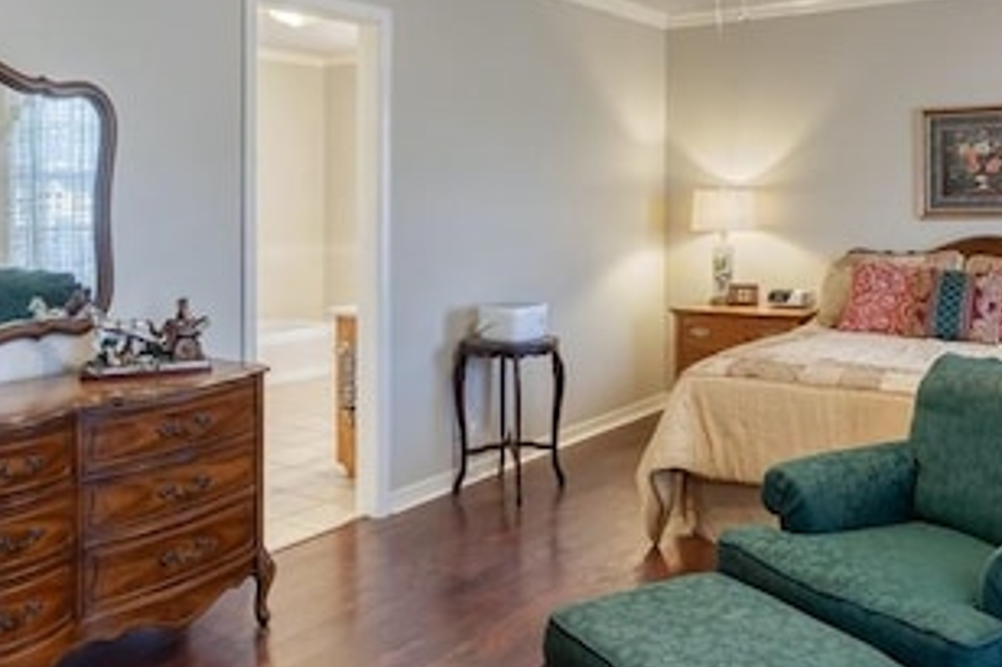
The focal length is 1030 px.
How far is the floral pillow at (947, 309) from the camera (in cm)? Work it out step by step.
Endpoints: (955, 269), (945, 340)
Actual span ≈ 35.7 cm
Span in the image = sqrt((955 - 945)^2 + (340 - 269)^2) = 72 px
Distance from the camera = focal length * actual span / span in the image = 1030 * 35.7 / 72 = 510.7 cm
